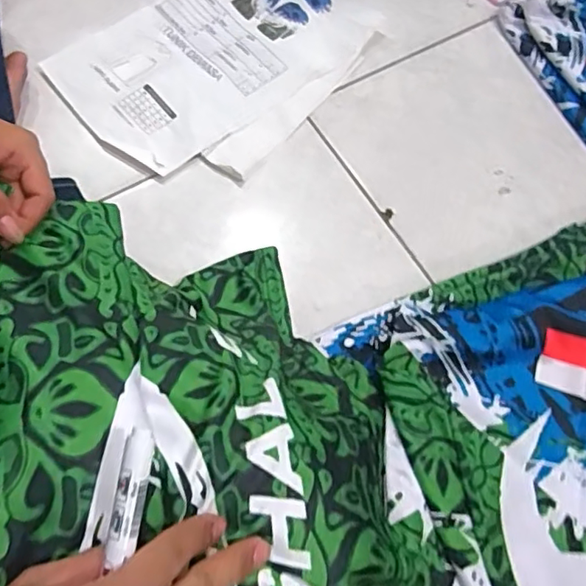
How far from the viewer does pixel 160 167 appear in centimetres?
55.8

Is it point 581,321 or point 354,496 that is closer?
point 354,496

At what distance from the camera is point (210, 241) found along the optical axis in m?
0.553

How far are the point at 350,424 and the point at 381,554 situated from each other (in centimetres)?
7.8

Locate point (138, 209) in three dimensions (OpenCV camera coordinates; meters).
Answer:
(-0.156, -0.087, 0.553)

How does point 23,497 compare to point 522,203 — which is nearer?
point 23,497

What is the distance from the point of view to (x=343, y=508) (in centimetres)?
37.9

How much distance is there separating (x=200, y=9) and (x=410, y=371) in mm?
474

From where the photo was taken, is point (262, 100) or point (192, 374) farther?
point (262, 100)

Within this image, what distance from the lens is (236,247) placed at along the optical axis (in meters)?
0.553

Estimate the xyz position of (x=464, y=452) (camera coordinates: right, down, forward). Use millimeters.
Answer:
(135, 119, 490)

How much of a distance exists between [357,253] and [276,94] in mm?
202

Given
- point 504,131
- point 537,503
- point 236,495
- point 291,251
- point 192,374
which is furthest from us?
point 504,131

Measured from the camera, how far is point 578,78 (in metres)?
0.622

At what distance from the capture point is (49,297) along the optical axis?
380 mm

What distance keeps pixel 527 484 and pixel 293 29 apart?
516 mm

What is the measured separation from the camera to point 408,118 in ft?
2.047

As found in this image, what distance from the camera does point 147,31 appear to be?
61.0 centimetres

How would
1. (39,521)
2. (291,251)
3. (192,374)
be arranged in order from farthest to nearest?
1. (291,251)
2. (192,374)
3. (39,521)

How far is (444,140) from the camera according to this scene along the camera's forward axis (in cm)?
62.0

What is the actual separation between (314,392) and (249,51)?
1.298 ft

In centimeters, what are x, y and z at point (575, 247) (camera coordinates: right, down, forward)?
(27.1, -5.0, 55.6)

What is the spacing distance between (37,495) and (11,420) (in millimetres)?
43
